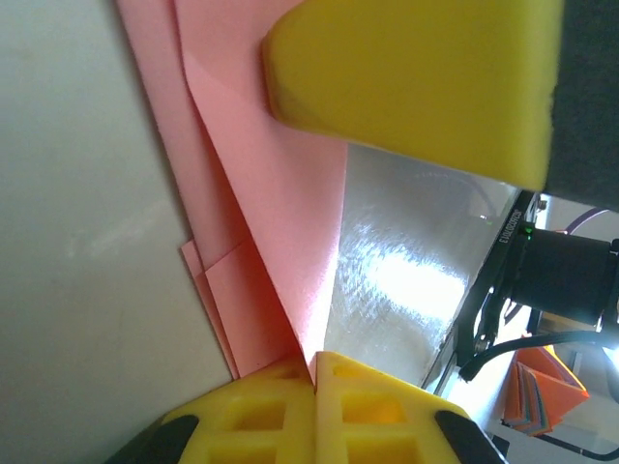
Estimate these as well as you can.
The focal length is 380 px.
Q: If I'm looking through this camera, how far away is the point at (434, 336)? [centimeters] Round it. Digits only.
A: 20
Q: ok so the point at (558, 450) and the point at (382, 316), which one is further away from the camera in this shot
A: point at (558, 450)
Q: Tell me the distance from the camera to the point at (573, 432). [centimeters] Round it. Digits only.
A: 106
Q: Using depth, how far is the point at (231, 391) from the point at (298, 204)? [centimeters] Round it. Digits only.
A: 4
Q: How far away from the viewer does the point at (243, 391) sit? [centimeters] Round it. Digits only.
A: 7
Q: What's the spatial distance between the point at (243, 391) and the point at (558, 450)? [centimeters] Round it. Digits only.
A: 110
